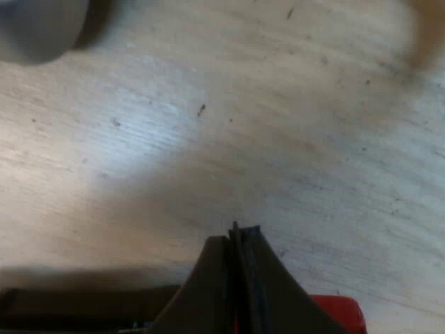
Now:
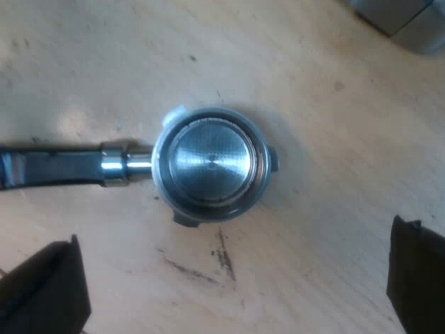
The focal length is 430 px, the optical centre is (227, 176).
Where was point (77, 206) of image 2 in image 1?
out of view
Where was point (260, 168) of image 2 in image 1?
out of view
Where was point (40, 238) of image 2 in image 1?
out of view
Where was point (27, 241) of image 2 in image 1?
out of view
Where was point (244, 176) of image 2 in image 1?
out of view
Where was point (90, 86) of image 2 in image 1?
out of view
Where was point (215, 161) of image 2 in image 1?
out of view
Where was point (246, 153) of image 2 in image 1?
out of view
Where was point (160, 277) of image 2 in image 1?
out of view
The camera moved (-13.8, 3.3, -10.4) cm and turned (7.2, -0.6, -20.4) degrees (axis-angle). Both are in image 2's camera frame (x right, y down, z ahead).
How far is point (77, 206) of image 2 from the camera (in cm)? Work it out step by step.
In image 1: out of view, so can't triangulate
Estimated depth: about 26.3 cm
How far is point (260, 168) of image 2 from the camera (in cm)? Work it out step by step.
In image 1: out of view, so can't triangulate
Estimated depth: about 22.0 cm
